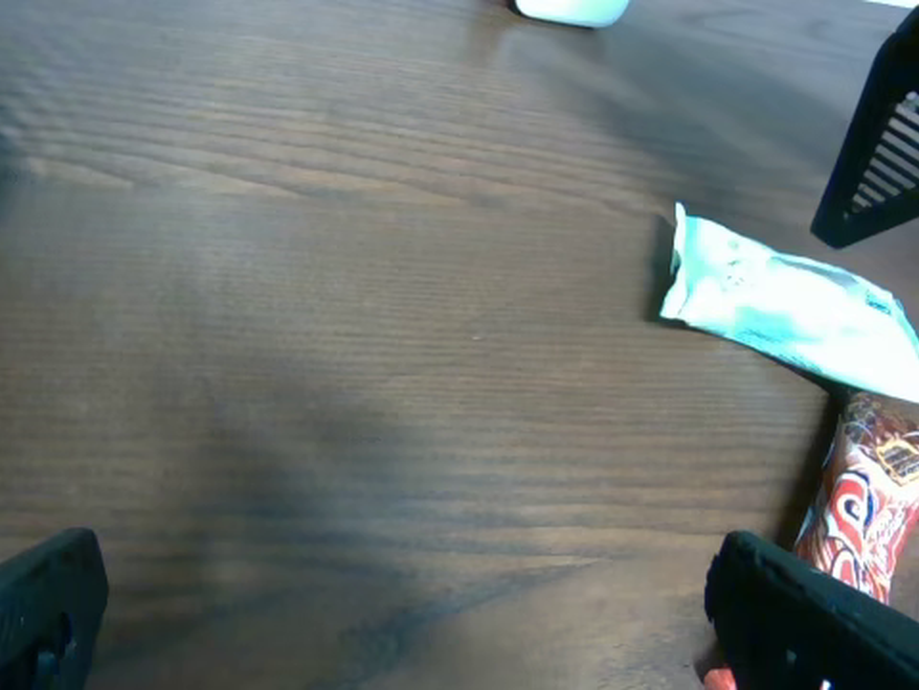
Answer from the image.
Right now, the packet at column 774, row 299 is 278 mm from the gripper tips.
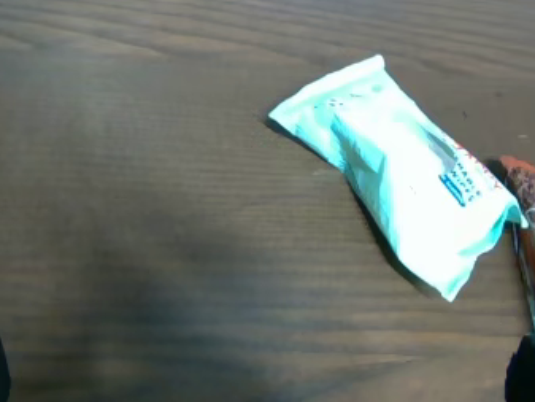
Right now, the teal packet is 163 mm from the gripper tips.
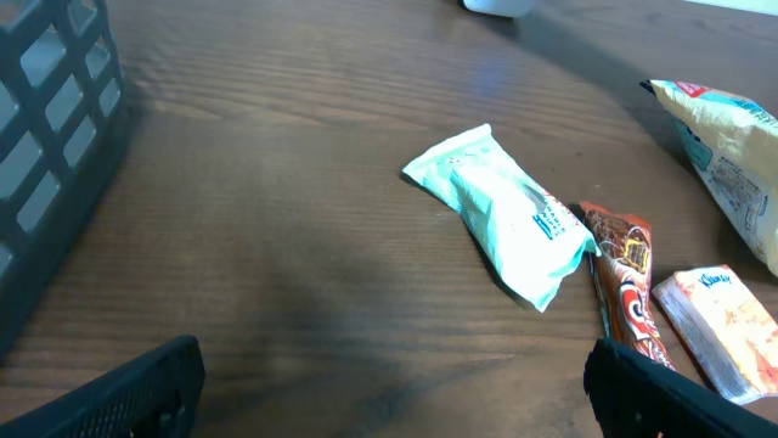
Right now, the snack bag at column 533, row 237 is 159 mm from the gripper tips.
